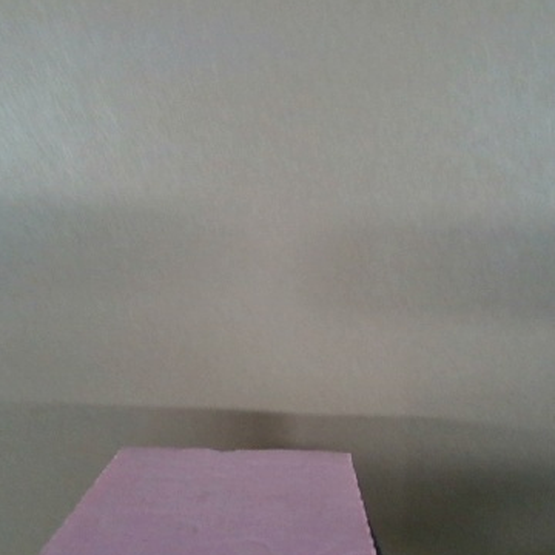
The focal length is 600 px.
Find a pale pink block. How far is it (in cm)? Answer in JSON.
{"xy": [230, 529], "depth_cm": 11.9}
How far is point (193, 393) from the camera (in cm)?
20.7
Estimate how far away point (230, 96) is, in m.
0.184
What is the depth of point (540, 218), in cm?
18.5
